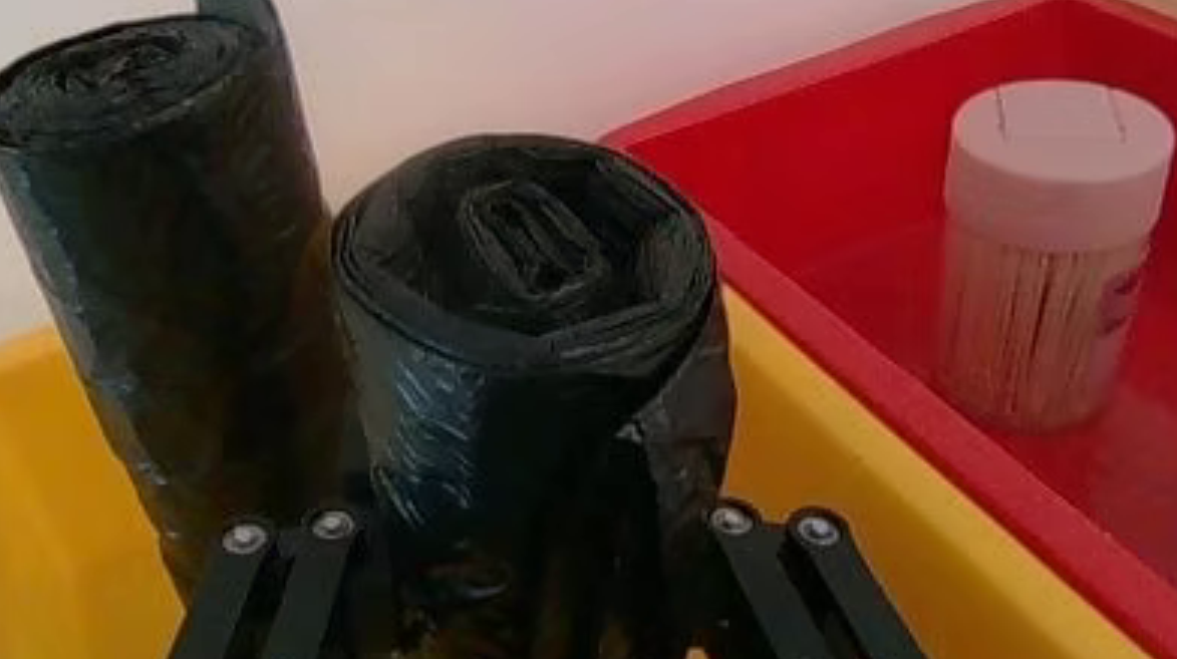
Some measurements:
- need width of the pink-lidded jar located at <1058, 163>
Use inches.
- roughly 1.8 inches
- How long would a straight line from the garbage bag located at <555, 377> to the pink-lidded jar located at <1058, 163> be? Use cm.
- approx 20.1 centimetres
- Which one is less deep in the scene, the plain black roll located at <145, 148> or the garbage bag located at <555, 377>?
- The garbage bag is nearer the lens.
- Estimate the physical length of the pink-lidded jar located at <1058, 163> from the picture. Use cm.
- 9.0 centimetres, roughly.
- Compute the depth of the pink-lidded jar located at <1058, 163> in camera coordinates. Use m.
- Maybe 0.274 metres.
